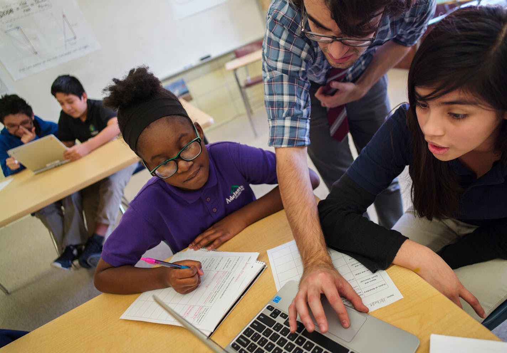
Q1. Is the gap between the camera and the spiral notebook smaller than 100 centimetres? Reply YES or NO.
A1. YES.

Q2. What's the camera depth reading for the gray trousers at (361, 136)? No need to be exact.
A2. It's 131 centimetres away.

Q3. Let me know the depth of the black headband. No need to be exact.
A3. I'd say 85 centimetres.

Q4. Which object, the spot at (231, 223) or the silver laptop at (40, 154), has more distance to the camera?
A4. It's the silver laptop at (40, 154).

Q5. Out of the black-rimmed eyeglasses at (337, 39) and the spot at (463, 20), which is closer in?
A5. The closer one is the spot at (463, 20).

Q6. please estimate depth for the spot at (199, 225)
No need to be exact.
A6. Approximately 97 centimetres.

